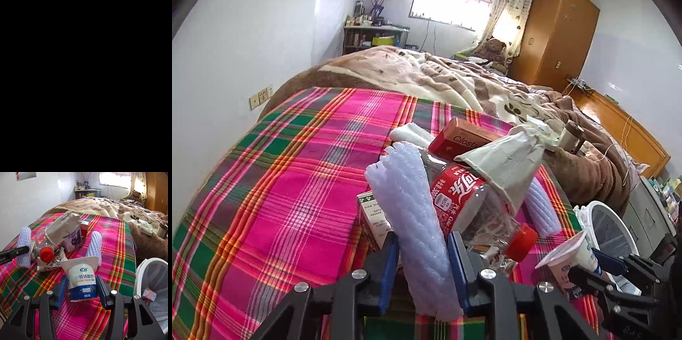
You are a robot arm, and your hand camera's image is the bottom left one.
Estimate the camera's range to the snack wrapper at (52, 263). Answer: ~6.6 in.
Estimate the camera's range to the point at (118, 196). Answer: ~69.8 in.
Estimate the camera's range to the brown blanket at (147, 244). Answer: ~15.3 in.
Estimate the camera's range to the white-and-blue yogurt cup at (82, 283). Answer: ~4.0 in.
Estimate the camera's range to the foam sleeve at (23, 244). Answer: ~6.1 in.
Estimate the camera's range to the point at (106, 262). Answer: ~7.4 in.
